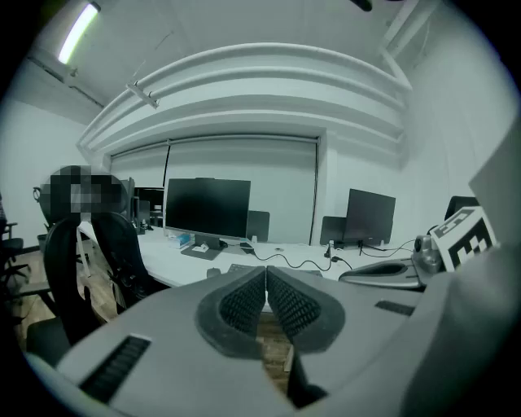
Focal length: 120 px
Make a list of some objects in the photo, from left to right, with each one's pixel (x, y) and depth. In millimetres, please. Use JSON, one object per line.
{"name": "black desktop computer", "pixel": [211, 209], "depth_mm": 649}
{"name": "black computer mouse", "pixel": [211, 273], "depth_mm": 451}
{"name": "black computer monitor", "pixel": [369, 216], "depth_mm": 763}

